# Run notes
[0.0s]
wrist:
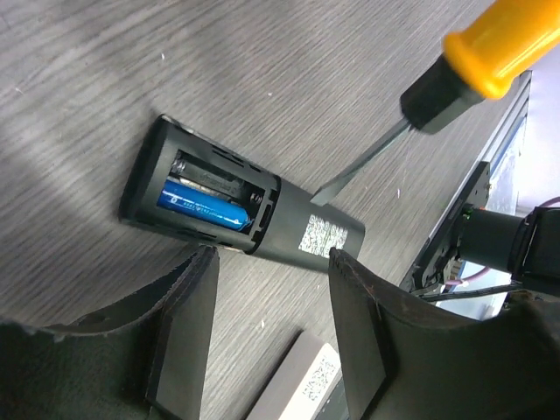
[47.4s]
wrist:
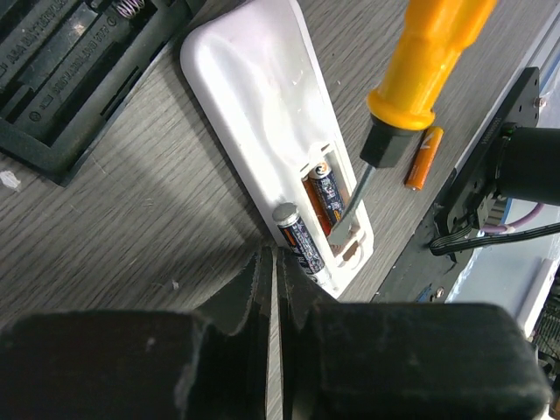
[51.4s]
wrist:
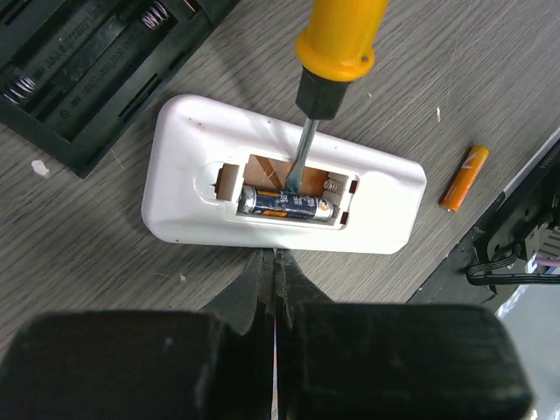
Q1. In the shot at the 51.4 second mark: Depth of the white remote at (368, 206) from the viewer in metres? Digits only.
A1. 0.149

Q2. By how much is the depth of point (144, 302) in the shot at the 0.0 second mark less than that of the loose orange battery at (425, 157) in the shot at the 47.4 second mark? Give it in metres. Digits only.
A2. 0.137

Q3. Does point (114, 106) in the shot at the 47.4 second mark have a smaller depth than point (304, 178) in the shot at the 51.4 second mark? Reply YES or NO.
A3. YES

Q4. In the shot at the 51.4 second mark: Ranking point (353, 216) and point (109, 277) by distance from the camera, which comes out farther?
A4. point (353, 216)

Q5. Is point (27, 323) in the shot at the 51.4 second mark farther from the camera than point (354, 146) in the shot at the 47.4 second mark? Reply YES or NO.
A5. NO

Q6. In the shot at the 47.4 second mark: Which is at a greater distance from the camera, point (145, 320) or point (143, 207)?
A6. point (143, 207)

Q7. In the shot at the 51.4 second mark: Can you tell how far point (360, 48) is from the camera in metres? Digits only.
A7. 0.075

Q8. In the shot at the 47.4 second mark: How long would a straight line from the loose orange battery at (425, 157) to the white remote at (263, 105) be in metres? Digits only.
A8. 0.146

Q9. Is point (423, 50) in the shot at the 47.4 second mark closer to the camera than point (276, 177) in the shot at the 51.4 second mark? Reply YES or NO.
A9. YES

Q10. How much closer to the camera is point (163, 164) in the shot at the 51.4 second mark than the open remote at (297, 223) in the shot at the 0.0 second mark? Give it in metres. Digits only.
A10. 0.065

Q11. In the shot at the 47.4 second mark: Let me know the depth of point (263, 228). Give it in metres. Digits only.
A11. 0.152

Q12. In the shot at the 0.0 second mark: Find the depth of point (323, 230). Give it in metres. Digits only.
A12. 0.188

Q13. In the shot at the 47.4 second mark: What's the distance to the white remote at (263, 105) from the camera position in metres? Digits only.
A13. 0.114

